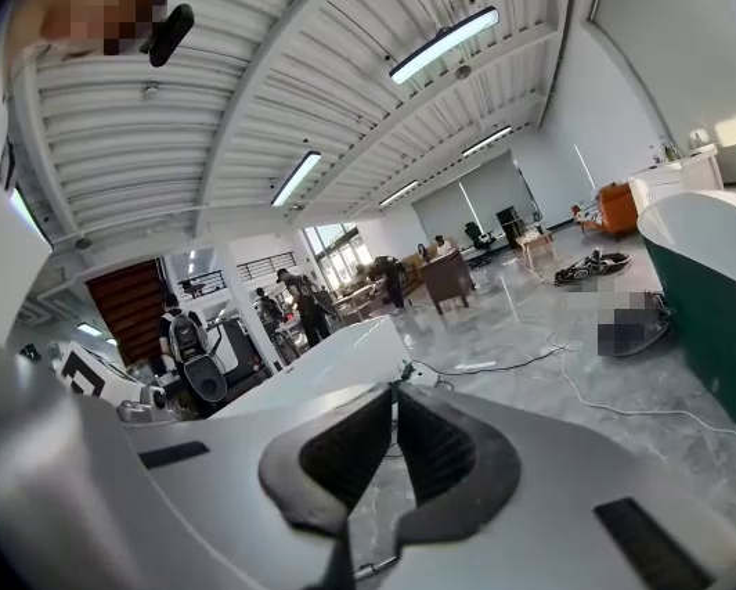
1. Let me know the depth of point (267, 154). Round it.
I'd say 90 in.
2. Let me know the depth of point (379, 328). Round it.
I'd say 65 in.
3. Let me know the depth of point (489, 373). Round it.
I'd say 50 in.
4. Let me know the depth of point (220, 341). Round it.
I'd say 129 in.
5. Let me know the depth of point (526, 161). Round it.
I'd say 131 in.
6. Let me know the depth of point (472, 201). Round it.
I'd say 169 in.
